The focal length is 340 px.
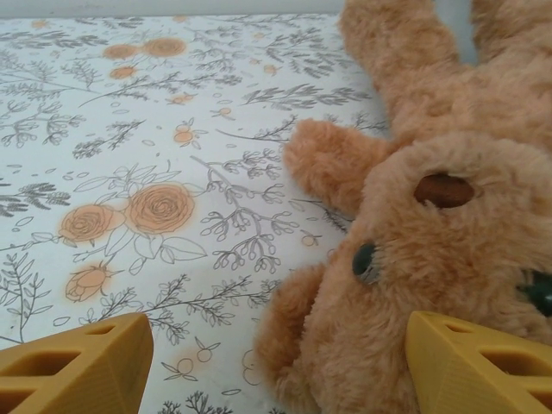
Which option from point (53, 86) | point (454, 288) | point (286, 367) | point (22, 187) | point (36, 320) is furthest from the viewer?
point (53, 86)

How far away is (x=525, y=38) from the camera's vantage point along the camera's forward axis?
7.30 inches

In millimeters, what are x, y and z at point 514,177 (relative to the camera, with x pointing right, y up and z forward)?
(69, 8, 98)

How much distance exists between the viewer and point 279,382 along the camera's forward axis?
13.2 cm

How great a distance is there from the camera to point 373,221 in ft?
0.37

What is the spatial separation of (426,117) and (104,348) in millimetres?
173

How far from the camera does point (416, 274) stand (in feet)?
0.33

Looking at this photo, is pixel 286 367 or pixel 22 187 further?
pixel 22 187

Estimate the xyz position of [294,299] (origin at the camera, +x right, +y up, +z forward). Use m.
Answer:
(0.008, -0.041, 0.148)

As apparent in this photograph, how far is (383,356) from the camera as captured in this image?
3.96 inches

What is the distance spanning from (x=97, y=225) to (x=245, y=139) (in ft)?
0.37

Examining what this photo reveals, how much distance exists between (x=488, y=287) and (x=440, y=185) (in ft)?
0.10

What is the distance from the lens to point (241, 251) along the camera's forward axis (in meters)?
0.19

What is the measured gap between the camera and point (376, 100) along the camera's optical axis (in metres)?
0.29

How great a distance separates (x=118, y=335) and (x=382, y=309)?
0.07 meters

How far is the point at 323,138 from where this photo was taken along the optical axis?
0.20 m

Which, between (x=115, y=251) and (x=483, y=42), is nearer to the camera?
(x=115, y=251)
